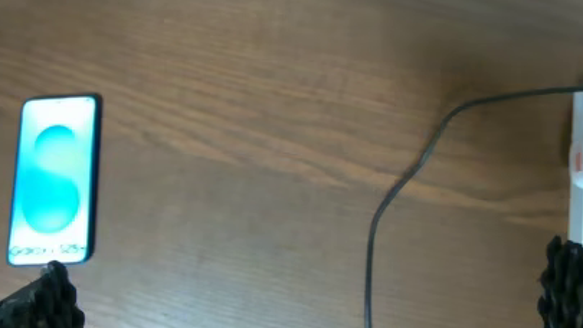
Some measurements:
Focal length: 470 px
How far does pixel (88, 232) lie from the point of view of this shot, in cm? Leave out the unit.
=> 43.0
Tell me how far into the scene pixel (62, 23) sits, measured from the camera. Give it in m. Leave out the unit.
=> 0.477
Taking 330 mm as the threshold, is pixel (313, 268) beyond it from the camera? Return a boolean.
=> true
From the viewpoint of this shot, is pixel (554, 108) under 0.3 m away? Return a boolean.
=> false
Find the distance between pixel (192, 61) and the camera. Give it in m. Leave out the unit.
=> 0.465
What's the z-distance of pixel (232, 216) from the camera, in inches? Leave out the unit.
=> 17.1
